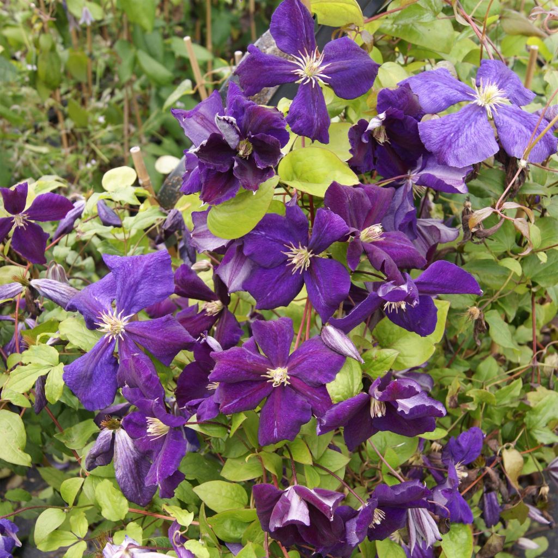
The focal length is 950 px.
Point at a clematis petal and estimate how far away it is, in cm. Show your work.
Pixel: (460, 137)
Endpoints: (420, 137), (493, 137)
Apparent size = 493 - 420 = 73 px
Real size ≈ 4.4 cm
Depth = focal length * real size / apparent size = 950 * 4.4 / 73 = 57.3 cm
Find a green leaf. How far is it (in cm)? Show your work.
Pixel: (315, 170)
Endpoints: (279, 167), (357, 177)
Apparent size = sqrt((357 - 279)^2 + (177 - 167)^2) = 79 px
Real size ≈ 4.8 cm
Depth = focal length * real size / apparent size = 950 * 4.8 / 79 = 57.7 cm
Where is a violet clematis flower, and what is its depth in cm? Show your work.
Pixel: (120, 325)
Endpoints: (84, 405), (161, 250)
Apparent size = sqrt((161 - 84)^2 + (405 - 250)^2) = 173 px
Real size ≈ 10.6 cm
Depth = focal length * real size / apparent size = 950 * 10.6 / 173 = 58.2 cm
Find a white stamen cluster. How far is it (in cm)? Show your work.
Pixel: (309, 67)
Endpoints: (299, 52), (321, 83)
Apparent size = sqrt((321 - 299)^2 + (83 - 52)^2) = 38 px
Real size ≈ 2.3 cm
Depth = focal length * real size / apparent size = 950 * 2.3 / 38 = 57.5 cm
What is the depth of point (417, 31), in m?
0.670
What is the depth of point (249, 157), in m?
0.536
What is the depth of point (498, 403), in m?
0.708
